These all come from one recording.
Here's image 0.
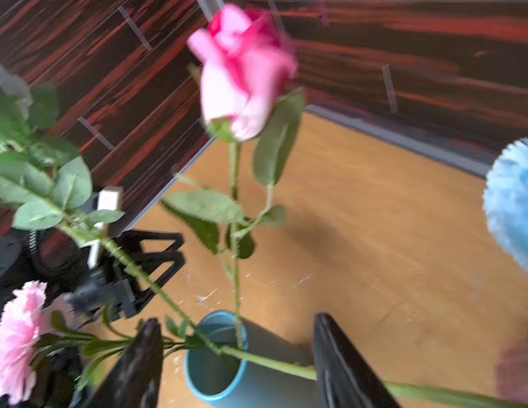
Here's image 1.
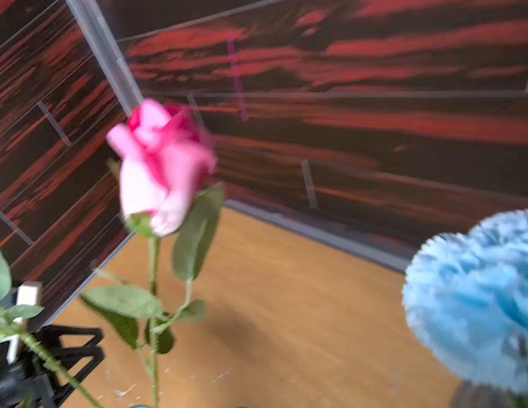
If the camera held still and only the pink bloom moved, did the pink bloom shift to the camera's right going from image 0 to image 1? No.
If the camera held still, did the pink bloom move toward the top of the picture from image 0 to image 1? No.
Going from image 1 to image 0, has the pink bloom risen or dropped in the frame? Risen.
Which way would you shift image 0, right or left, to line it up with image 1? Left.
